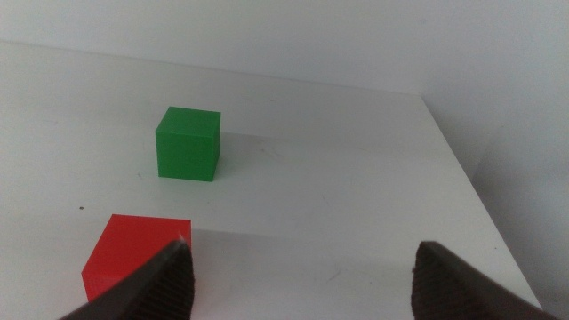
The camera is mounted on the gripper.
<question>How far forward is the red cube at (135, 236), measured from the fingertips along where the gripper points?
[A] 44.0 cm
[B] 11.0 cm
[C] 22.0 cm</question>
<answer>B</answer>
<question>From the wrist camera view, how far is the green cube at (188, 128) from the fingertips?
[A] 52.4 cm
[B] 26.7 cm</question>
<answer>B</answer>
<question>For alignment with the red cube at (135, 236), would you move the gripper left or right?
[A] right
[B] left</question>
<answer>B</answer>
